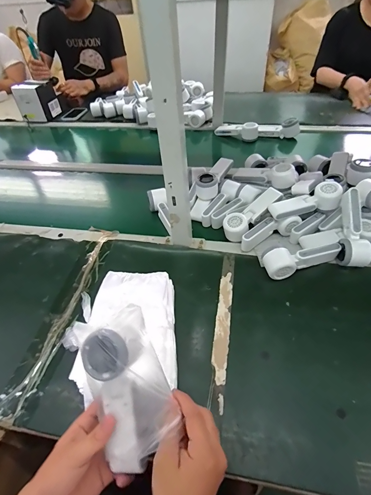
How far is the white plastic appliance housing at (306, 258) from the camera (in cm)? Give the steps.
Edge pixels: (266, 271), (338, 243)
Physical size: about 16.5 cm
Size in the image = sqrt((338 - 266)^2 + (271 - 243)^2) = 77 px
Focal length: about 280 px
Distance from the camera = focal length * physical size / size in the image = 280 * 16.5 / 77 = 60.0 cm
